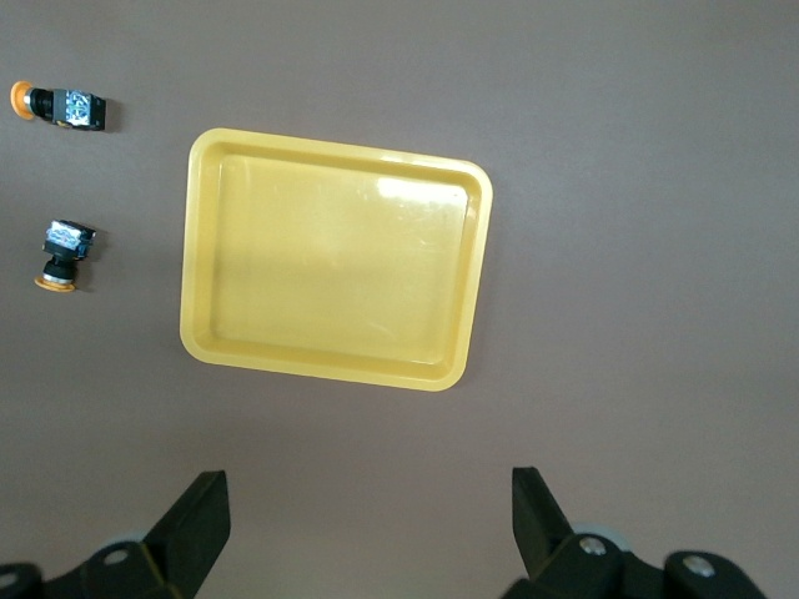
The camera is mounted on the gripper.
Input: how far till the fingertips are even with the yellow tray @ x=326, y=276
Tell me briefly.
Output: 41.4 centimeters from the fingertips.
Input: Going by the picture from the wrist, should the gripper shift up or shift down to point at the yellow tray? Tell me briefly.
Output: It's up.
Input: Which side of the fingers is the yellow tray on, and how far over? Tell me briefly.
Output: 7.5 centimeters left, approximately.
